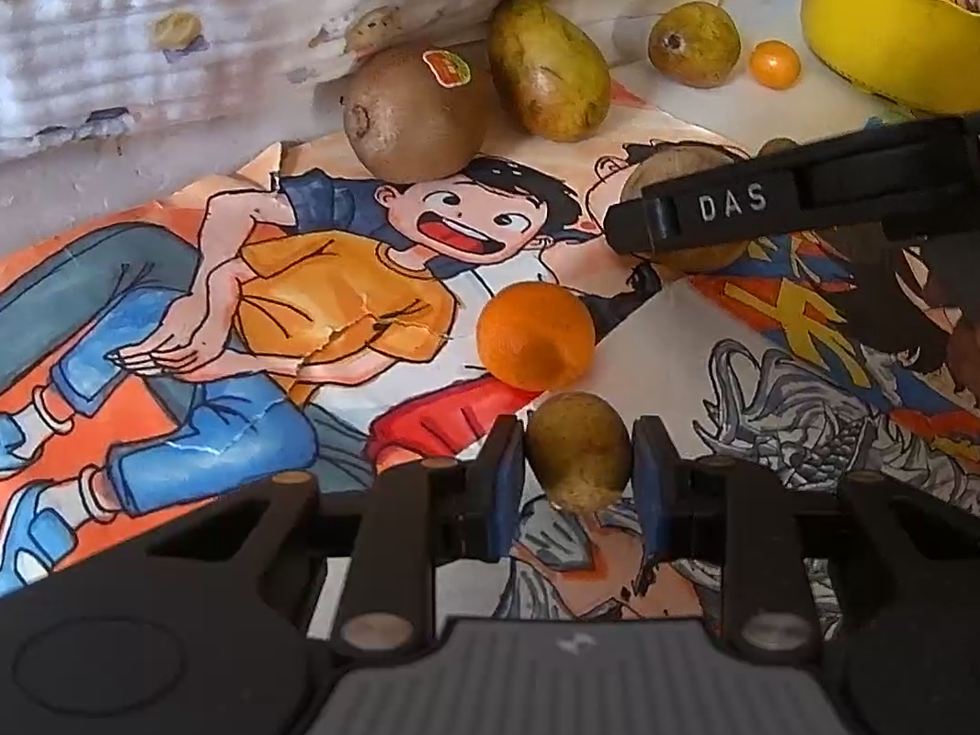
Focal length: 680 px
1. quick q: the orange near (537, 333) or the brown kiwi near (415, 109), which is smaller in real life?
The orange.
2. Please state how far the brown kiwi near (415, 109) has to travel left/right, up/down and forward/back, in directions relative to the camera, to get to the orange near (537, 333). Answer in cm.
5.0 cm to the right, 7.8 cm down and 5.7 cm back.
